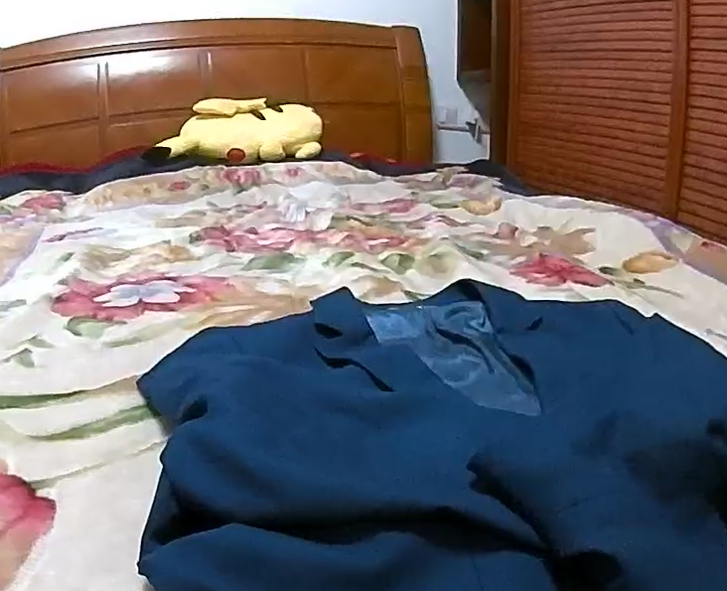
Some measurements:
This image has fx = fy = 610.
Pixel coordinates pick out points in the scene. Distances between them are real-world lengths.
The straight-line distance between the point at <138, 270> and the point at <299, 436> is 0.503 meters.
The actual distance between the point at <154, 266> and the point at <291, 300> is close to 0.227 meters.
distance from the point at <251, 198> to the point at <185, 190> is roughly 0.178 meters
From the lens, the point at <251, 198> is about 1.275 meters away.
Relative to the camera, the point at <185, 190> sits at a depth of 1.338 meters.
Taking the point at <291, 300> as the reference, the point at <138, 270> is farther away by 0.105 meters.
